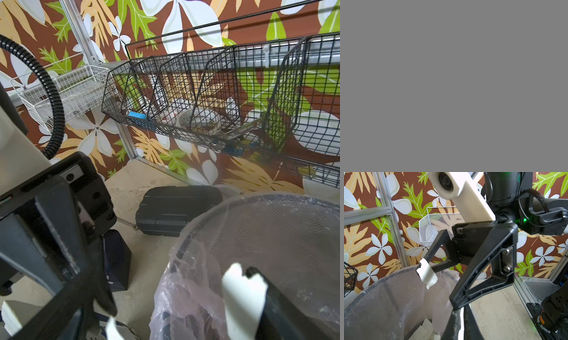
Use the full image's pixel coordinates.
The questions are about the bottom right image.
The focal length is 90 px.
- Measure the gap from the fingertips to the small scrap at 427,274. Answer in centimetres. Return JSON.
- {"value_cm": 6.6}
